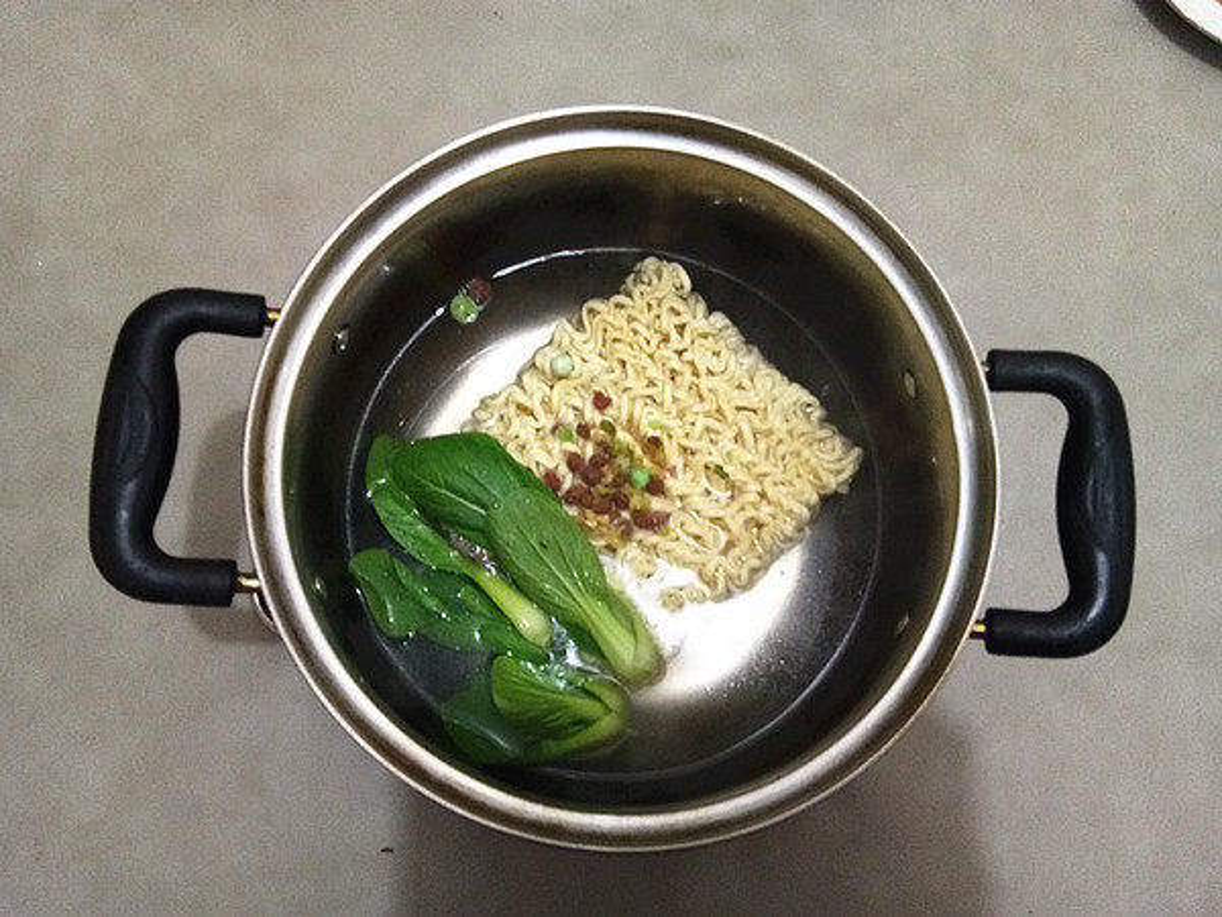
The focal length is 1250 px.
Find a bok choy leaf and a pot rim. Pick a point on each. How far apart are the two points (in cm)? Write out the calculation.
Bok choy leaf: pixel (438, 547), depth: about 45.6 cm
Pot rim: pixel (732, 155), depth: about 43.4 cm
Gap across the image: about 17.2 cm
Depth gap = 45.6 - 43.4 = 2.2 cm
Total distance = sqrt(gap across the image^2 + depth gap^2) = sqrt(17.2^2 + 2.2^2) = 17.3 cm
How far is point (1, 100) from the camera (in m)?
0.569
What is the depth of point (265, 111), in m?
0.571
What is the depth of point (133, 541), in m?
0.385
